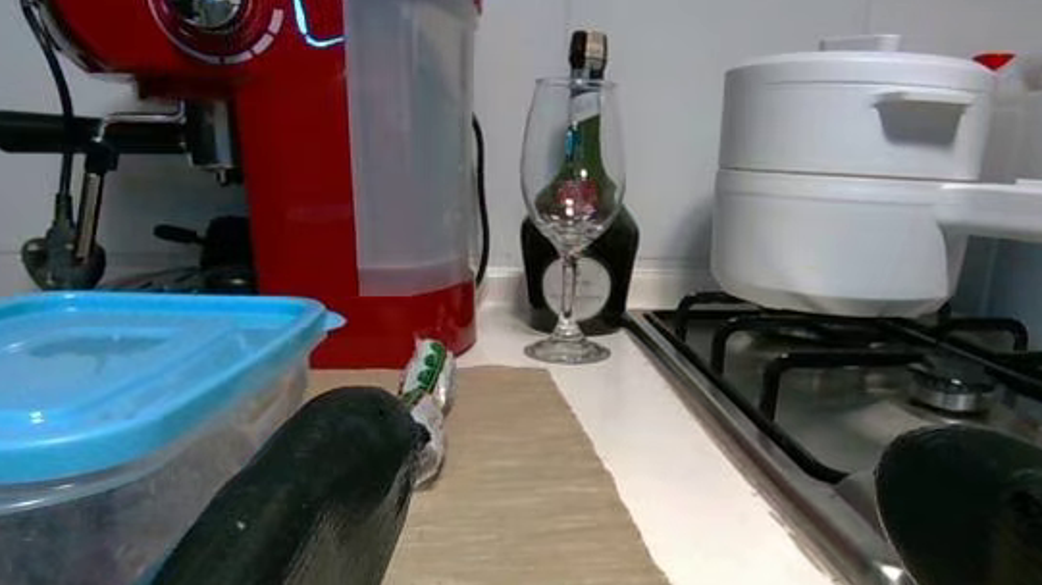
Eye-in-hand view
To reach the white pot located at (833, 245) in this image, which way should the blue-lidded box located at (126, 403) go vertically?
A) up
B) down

A

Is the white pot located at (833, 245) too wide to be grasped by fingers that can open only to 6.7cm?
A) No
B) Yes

B

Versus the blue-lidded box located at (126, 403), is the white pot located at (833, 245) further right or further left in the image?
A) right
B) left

A

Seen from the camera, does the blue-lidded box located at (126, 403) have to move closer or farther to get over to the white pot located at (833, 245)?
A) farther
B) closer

A

